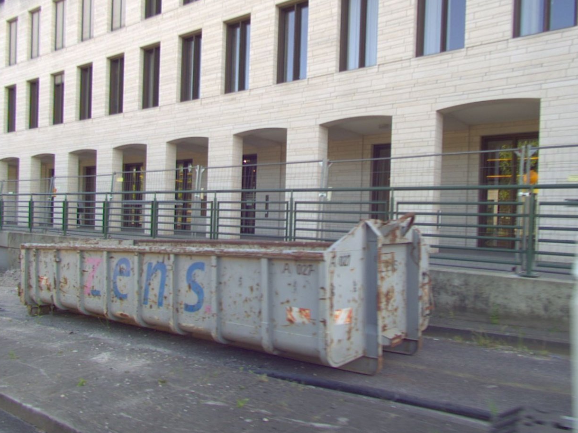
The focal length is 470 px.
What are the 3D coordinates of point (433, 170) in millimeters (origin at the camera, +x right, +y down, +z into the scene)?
(3740, -1168, 12434)

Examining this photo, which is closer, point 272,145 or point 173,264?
point 173,264

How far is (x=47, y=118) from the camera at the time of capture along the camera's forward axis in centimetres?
2396

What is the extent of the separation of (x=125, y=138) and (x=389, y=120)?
38.1 ft

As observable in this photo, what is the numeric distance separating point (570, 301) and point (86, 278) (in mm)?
6559

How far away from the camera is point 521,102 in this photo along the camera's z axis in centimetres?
1214

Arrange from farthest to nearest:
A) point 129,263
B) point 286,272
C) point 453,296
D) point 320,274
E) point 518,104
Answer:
point 518,104 > point 453,296 > point 129,263 > point 286,272 > point 320,274

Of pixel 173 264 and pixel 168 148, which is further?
pixel 168 148

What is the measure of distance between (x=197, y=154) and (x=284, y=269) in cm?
1773

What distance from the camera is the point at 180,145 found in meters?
19.8

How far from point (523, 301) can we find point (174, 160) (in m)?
15.3

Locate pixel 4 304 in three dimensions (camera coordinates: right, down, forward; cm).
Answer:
(-605, 183, 980)

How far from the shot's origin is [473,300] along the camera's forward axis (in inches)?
264

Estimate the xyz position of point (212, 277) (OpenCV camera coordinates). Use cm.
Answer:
(-86, 66, 522)

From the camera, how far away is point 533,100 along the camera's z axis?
37.5ft

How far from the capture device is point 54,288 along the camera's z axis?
295 inches

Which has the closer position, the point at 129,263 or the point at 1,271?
the point at 129,263

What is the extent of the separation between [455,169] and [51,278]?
39.1 ft

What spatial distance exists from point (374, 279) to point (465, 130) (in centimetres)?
1142

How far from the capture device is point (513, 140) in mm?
15098

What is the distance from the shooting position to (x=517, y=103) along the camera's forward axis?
1216 cm

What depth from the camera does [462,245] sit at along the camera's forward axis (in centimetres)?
702

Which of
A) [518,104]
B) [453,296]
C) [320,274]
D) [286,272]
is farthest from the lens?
[518,104]
